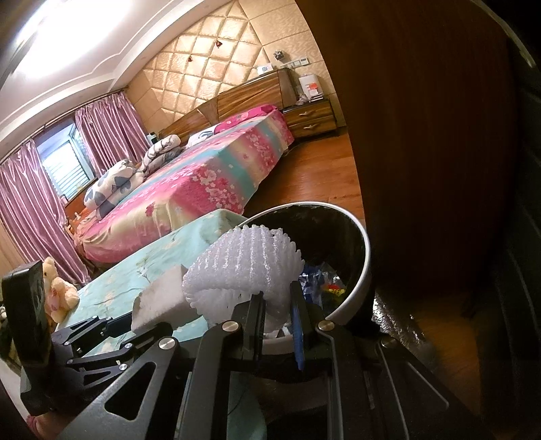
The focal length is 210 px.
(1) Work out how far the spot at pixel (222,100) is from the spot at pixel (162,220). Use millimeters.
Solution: 1914 mm.
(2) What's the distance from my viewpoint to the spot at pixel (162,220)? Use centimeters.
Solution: 68.3 cm.
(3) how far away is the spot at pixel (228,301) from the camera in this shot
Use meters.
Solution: 0.117 m.
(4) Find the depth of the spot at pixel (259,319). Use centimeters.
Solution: 8.7 cm.
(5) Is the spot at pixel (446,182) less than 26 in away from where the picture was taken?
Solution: Yes.
